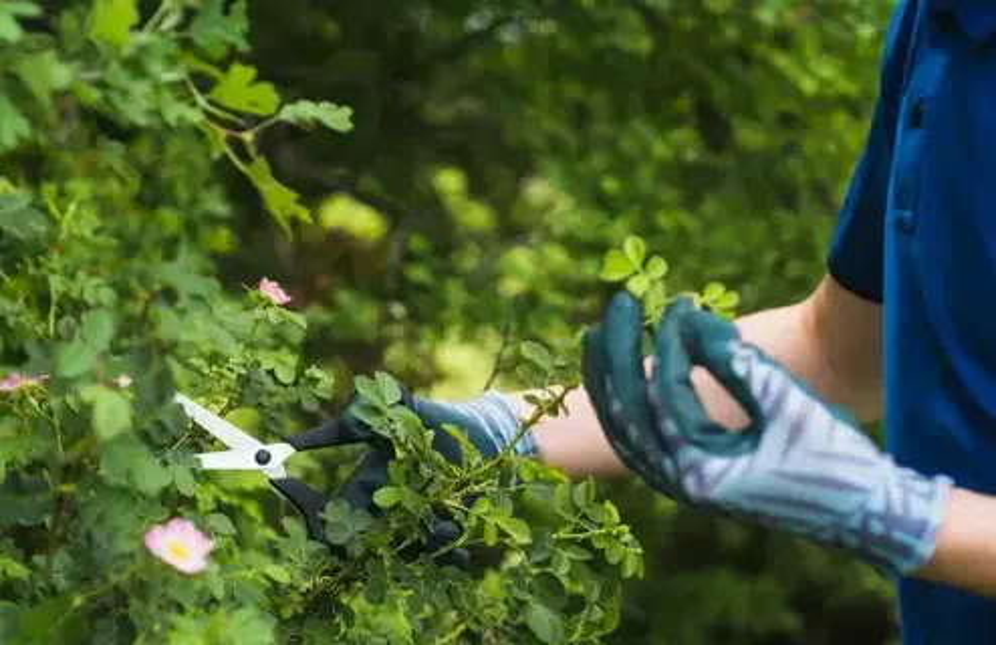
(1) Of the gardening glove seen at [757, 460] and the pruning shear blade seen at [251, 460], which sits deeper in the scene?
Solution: The pruning shear blade
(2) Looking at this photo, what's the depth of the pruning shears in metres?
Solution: Around 1.64 metres
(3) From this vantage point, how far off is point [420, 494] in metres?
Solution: Around 1.54 metres
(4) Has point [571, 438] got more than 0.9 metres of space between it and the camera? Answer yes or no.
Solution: Yes
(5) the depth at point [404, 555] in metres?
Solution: Around 1.56 metres
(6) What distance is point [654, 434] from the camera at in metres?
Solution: Around 1.39 metres
